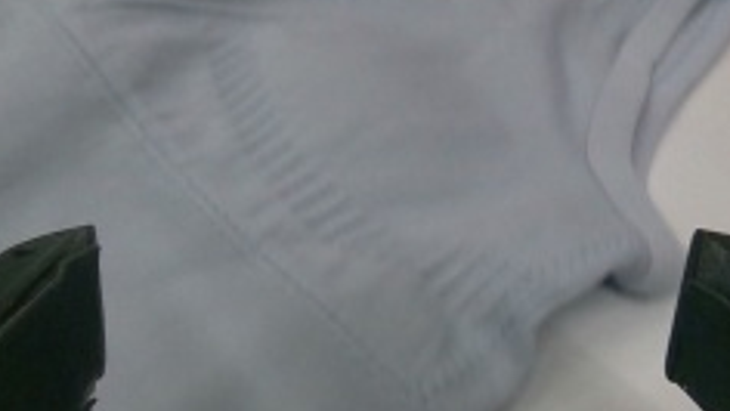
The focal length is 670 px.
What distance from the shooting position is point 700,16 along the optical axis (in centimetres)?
27.1

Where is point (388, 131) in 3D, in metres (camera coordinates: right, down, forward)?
(0.007, -0.022, 0.204)

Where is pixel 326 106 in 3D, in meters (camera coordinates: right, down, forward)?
(-0.012, -0.030, 0.207)

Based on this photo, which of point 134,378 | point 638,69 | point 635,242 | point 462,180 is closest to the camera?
point 134,378

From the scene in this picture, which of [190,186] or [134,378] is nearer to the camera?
[134,378]

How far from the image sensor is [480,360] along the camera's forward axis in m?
0.155

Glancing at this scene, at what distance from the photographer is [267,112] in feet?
0.667

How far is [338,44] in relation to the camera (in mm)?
225

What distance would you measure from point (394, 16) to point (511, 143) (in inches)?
2.69

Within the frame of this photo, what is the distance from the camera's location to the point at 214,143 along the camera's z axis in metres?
0.194

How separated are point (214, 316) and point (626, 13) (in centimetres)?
20.1

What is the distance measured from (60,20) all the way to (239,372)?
0.414 ft

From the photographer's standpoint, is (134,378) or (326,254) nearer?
(134,378)

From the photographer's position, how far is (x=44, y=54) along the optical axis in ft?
0.638

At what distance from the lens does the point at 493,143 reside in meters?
0.206

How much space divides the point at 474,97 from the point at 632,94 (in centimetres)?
5.6

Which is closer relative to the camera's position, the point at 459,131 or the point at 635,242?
the point at 635,242

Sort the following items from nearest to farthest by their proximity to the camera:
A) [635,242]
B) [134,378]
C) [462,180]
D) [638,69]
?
1. [134,378]
2. [635,242]
3. [462,180]
4. [638,69]

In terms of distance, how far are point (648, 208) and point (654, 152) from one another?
36 mm

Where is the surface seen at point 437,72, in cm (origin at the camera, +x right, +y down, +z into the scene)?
(2.3, -4.4, 22.5)

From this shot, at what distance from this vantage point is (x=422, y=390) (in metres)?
0.151

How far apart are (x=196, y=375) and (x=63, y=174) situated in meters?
0.074

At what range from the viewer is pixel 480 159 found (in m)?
0.200
